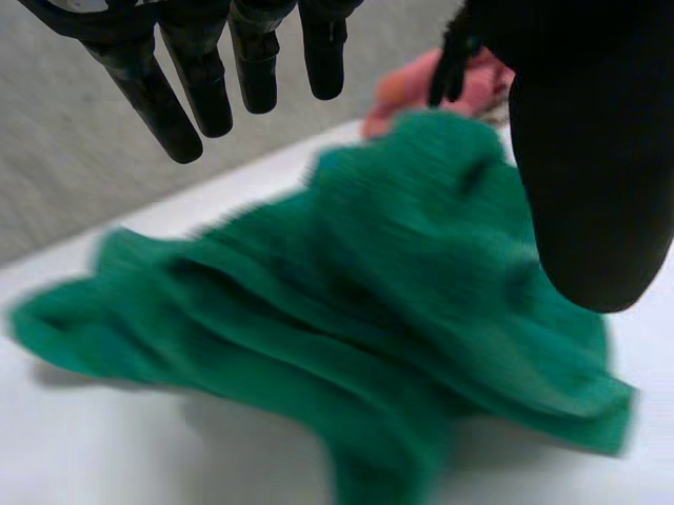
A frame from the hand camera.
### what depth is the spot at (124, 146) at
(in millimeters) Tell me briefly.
Roughly 605 mm.

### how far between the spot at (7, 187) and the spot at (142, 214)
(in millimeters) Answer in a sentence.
I get 159 mm.

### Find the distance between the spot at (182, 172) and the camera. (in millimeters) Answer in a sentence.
It's about 673 mm away.

